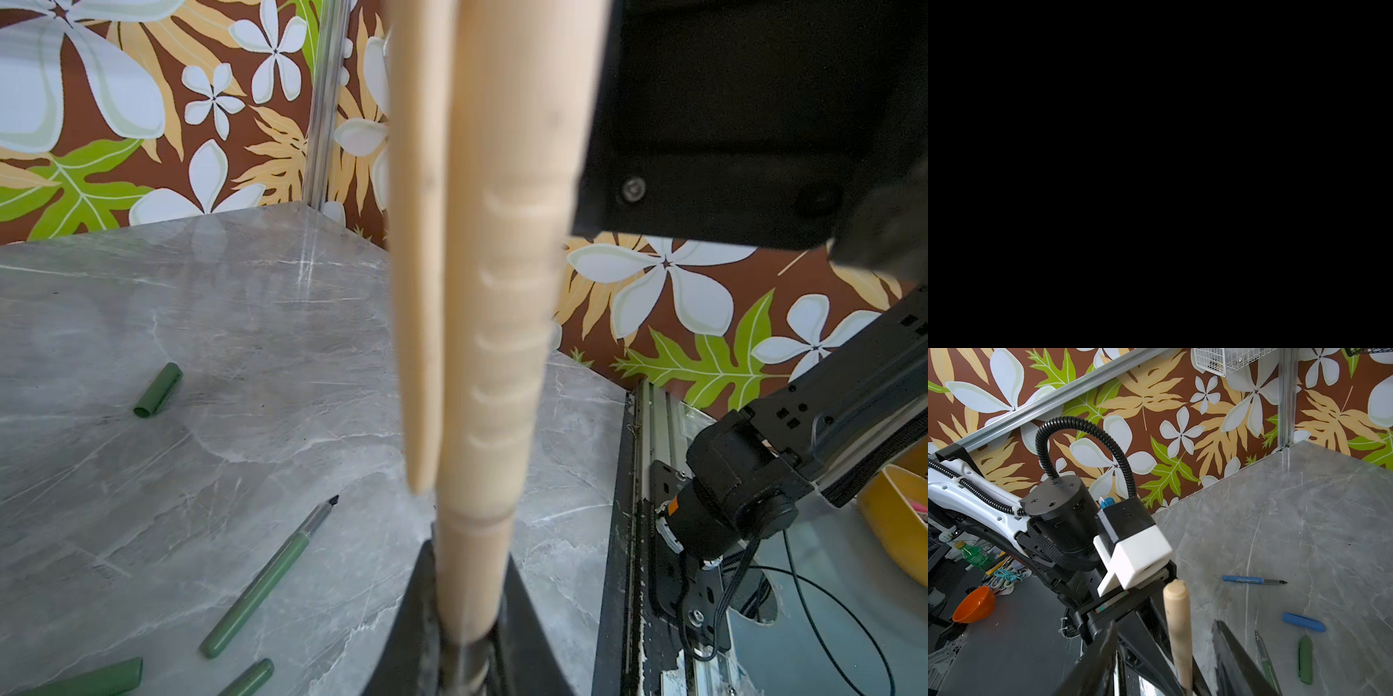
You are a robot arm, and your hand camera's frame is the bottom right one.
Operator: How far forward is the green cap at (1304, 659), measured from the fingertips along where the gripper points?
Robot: 4.3 inches
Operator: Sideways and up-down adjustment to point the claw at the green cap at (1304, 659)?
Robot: right 8.5 inches; down 8.6 inches
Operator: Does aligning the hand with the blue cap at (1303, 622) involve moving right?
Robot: yes
